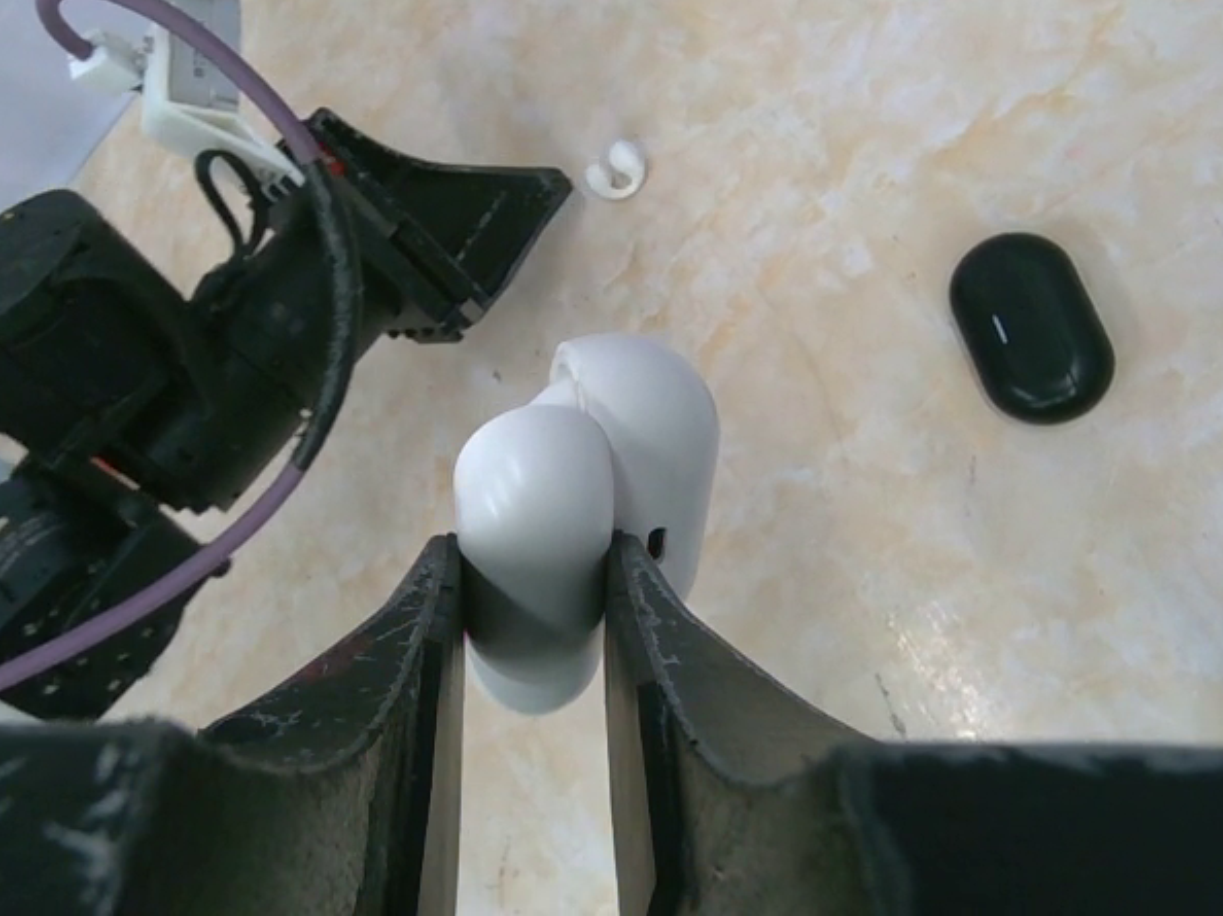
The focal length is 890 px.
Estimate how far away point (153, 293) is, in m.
0.29
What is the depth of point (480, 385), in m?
0.45
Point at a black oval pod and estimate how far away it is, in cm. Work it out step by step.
Location: (1018, 297)
Edges: (988, 239), (1072, 418)
Span in the image = sqrt((1072 - 988)^2 + (418 - 239)^2) = 198 px
Real span: about 6.6 cm
Distance from the camera = focal length * real span / span in the image = 890 * 6.6 / 198 = 29.7 cm
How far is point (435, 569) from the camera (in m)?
0.13
